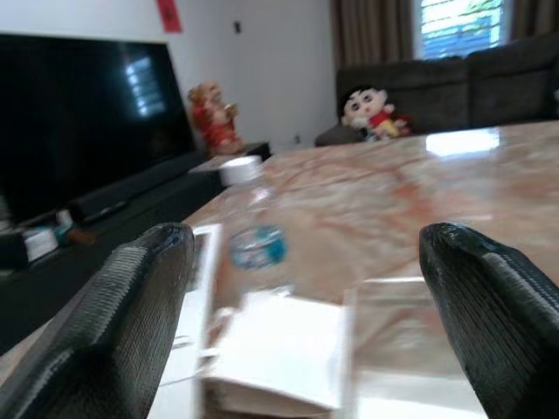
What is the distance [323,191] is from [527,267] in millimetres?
589

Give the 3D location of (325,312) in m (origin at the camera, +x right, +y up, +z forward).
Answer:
(0.037, -0.088, 0.298)

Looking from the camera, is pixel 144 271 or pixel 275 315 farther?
pixel 275 315

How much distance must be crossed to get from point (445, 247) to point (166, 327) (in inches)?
2.65

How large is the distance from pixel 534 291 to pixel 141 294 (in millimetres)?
70

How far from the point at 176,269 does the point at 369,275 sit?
310 mm

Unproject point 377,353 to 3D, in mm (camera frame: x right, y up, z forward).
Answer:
(72, -110, 266)

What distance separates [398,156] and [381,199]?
26.7 cm

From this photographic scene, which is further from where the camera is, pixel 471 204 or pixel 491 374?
pixel 471 204

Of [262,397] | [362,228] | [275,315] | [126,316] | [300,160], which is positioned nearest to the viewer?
[126,316]

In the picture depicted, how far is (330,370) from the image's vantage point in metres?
0.239

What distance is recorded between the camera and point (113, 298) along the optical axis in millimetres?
62

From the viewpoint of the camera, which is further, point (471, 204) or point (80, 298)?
point (471, 204)

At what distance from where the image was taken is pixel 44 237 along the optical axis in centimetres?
102.5

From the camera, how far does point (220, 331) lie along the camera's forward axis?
279mm

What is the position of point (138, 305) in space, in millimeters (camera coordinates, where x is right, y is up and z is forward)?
(-26, -18, 64)

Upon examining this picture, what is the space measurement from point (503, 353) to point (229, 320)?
25.0cm

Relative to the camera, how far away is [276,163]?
933 millimetres

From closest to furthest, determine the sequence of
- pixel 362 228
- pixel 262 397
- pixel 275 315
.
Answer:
pixel 262 397 → pixel 275 315 → pixel 362 228

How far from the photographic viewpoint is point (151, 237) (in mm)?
83

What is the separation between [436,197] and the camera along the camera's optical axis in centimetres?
52.8

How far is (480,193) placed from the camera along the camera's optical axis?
1.692ft

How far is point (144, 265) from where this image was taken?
71 mm
